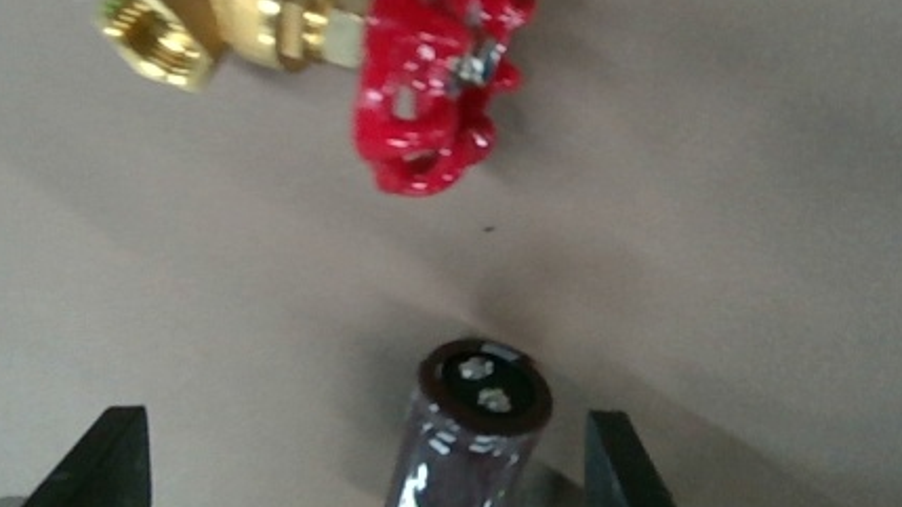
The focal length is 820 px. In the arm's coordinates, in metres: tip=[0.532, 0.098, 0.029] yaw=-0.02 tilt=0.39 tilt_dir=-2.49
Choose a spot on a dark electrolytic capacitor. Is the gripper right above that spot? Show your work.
Dark electrolytic capacitor: at (463, 480)
Going straight down, the gripper lands at: (418, 365)
Offset right in the picture ≈ 0.018 m
Offset up in the picture ≈ -0.007 m
Picture right, in the arm's axes = (cos(yaw), sin(yaw)) = (cos(-0.02), sin(-0.02)) = (1.000, -0.020)
Picture up, in the arm's axes = (-sin(yaw), cos(yaw)) = (0.020, 1.000)
Move = offset right * picture right + offset up * picture up = 0.018 * (1.000, -0.020) + (-0.007) * (0.020, 1.000) = (0.018, -0.007) m
Target = tip + move = (0.532, 0.098) + (0.018, -0.007) = (0.550, 0.091) m
Length of the move = sqrt(0.018^2 + (-0.007)^2) = 0.019 m
Lined up (within 0.02 m)? 0.019 < 0.02, so yes
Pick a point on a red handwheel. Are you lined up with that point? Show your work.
Red handwheel: at (432, 49)
Going straight down, the gripper lands at: (418, 365)
Offset right in the picture ≈ 0.018 m
Offset up in the picture ≈ 0.087 m
Picture right, in the arm's axes = (cos(yaw), sin(yaw)) = (cos(-0.02), sin(-0.02)) = (1.000, -0.020)
Picture up, in the arm's axes = (-sin(yaw), cos(yaw)) = (0.020, 1.000)
Move = offset right * picture right + offset up * picture up = 0.018 * (1.000, -0.020) + 0.087 * (0.020, 1.000) = (0.020, 0.087) m
Target = tip + move = (0.532, 0.098) + (0.020, 0.087) = (0.552, 0.185) m
Length of the move = sqrt(0.020^2 + 0.087^2) = 0.089 m
Lined up (within 0.02 m)? 0.089 >= 0.02, so no
